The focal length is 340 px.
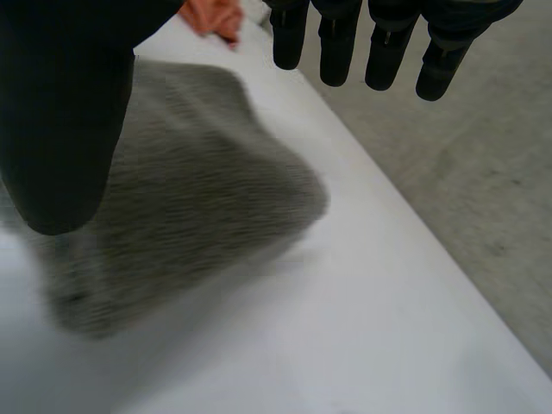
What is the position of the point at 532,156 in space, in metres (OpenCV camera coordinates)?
(0.439, -0.081, 0.569)

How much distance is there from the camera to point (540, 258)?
566mm

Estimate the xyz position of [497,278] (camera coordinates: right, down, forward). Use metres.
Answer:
(0.401, 0.133, 0.603)

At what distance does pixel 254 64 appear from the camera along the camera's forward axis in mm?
610

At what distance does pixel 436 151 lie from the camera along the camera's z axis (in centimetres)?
66.1

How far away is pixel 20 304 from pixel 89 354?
4.0 centimetres

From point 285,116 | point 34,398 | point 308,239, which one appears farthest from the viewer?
point 285,116

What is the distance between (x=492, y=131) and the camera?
60.3 cm

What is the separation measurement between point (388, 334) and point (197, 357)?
0.666ft

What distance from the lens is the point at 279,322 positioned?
0.238 meters

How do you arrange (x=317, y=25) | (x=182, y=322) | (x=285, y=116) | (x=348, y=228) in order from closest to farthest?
(x=182, y=322) → (x=348, y=228) → (x=285, y=116) → (x=317, y=25)

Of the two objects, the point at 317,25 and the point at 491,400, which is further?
the point at 317,25

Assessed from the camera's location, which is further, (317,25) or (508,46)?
(317,25)

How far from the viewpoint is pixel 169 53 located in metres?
0.411

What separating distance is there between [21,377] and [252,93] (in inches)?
17.46

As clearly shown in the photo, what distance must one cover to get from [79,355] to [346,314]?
20.9cm

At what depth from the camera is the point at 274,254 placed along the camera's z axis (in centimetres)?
28.5

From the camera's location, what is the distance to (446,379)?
331 millimetres

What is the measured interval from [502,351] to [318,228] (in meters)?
0.366

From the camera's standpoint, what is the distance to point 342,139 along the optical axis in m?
0.685

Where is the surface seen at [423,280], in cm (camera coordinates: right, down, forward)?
(20.7, 10.5, 46.4)

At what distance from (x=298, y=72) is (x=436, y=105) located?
1.084 feet

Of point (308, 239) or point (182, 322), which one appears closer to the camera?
point (182, 322)
